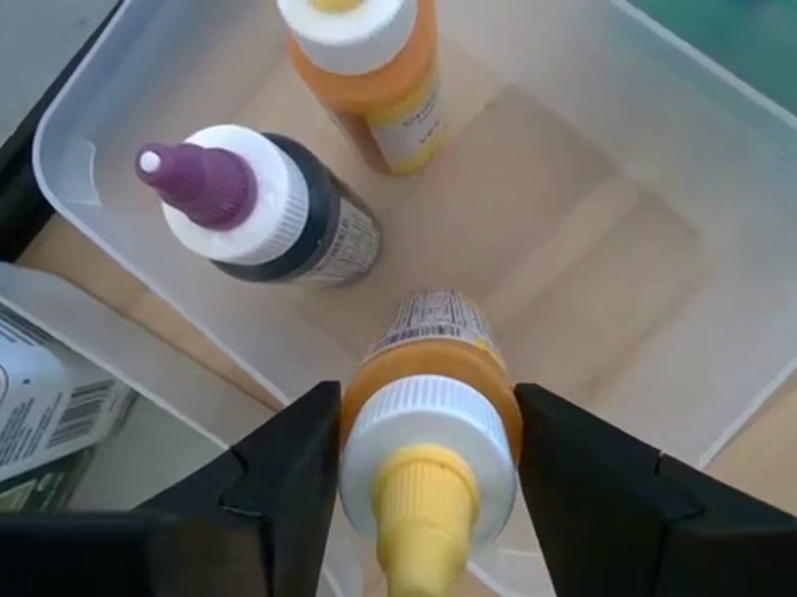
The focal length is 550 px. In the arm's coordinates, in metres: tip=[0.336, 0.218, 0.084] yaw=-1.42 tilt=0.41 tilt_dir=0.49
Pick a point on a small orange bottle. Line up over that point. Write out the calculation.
Small orange bottle: at (363, 41)
Spot straight below the gripper: (425, 406)
Error right in the picture ~ -0.010 m
Error up in the picture ~ 0.071 m
Picture right, in the arm's axes = (cos(yaw), sin(yaw)) = (cos(-1.42), sin(-1.42)) = (0.150, -0.989)
Picture up, in the arm's axes = (-sin(yaw), cos(yaw)) = (0.989, 0.150)
Move = error right * picture right + error up * picture up = -0.010 * (0.150, -0.989) + 0.071 * (0.989, 0.150) = (0.069, 0.021) m
New position = tip + move = (0.336, 0.218) + (0.069, 0.021) = (0.405, 0.239) m
Distance to move = sqrt(0.069**2 + 0.021**2) = 0.072 m
Lined up before moving (within 0.02 m)? 0.072 >= 0.02, so no
